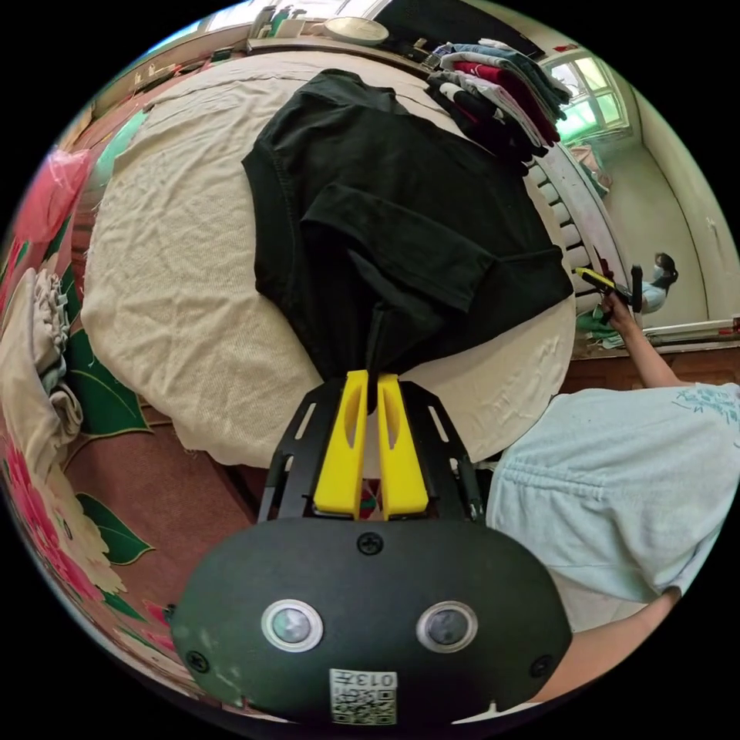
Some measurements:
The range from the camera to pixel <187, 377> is 120 mm.
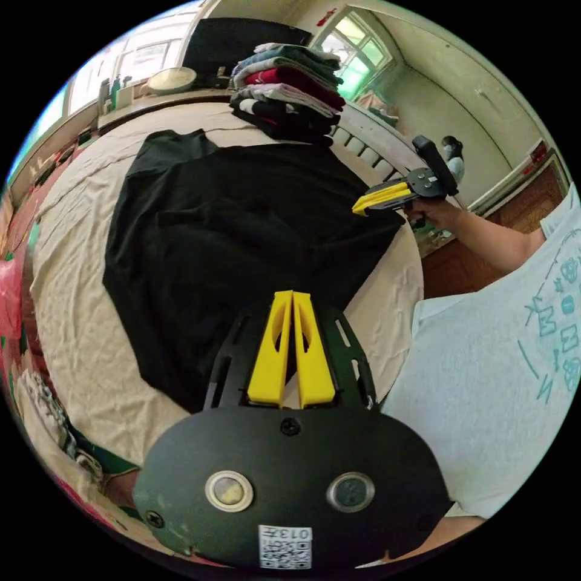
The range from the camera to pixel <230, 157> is 274 mm.
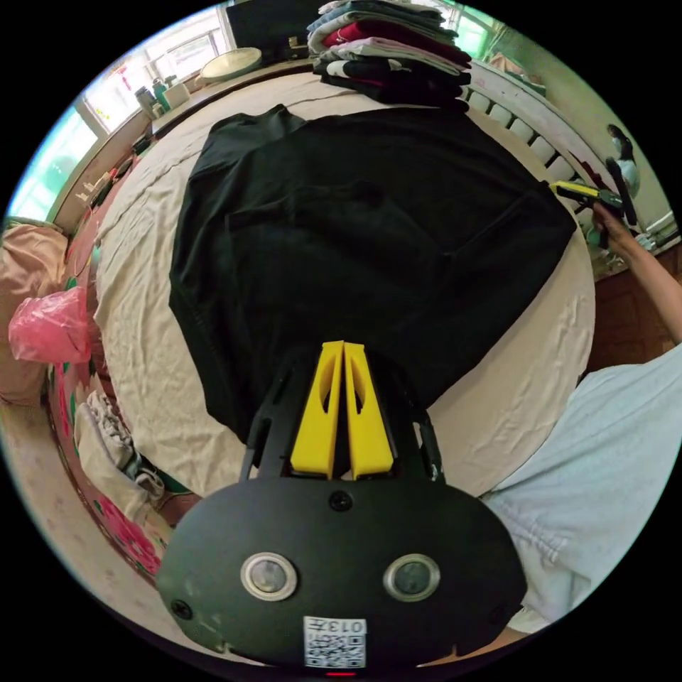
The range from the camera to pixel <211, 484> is 158 mm.
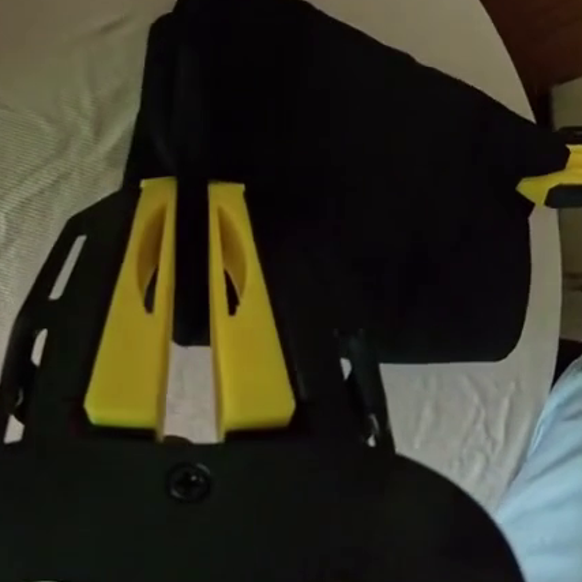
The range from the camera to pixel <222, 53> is 192 mm.
